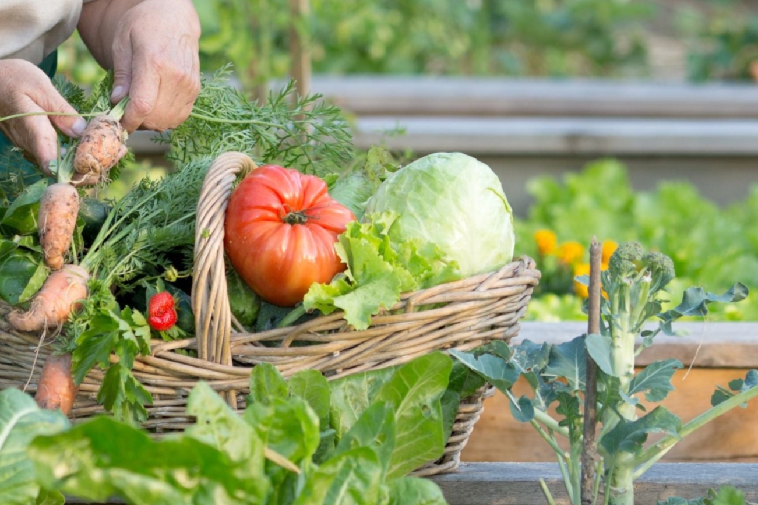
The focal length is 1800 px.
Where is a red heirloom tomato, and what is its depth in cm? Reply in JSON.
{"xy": [283, 233], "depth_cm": 144.0}
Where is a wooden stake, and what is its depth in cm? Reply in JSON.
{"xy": [590, 437], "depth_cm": 144.8}
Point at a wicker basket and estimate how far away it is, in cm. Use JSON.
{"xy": [243, 350], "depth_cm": 144.1}
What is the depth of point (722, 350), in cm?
204.7
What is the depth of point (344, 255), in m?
1.449
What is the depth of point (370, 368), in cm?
146.7
